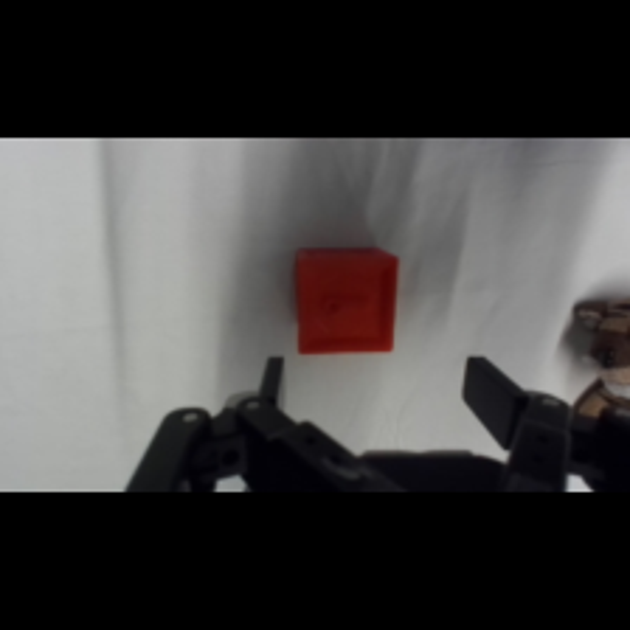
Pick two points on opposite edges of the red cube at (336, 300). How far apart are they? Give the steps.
Physical size ~ 5.3 cm
Edge pixels: (296, 300), (395, 300)
Apparent size = 395 - 296 = 99 px
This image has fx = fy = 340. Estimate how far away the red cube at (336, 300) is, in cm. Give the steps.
Distance from the camera = focal length * physical size / apparent size = 340 * 5.3 / 99 = 18.2 cm
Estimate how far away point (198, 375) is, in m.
0.251
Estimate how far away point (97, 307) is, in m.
0.235
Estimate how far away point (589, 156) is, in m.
0.215
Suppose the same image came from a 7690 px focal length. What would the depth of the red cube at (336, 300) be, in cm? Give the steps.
Distance from the camera = focal length * physical size / apparent size = 7690 * 5.3 / 99 = 411.7 cm
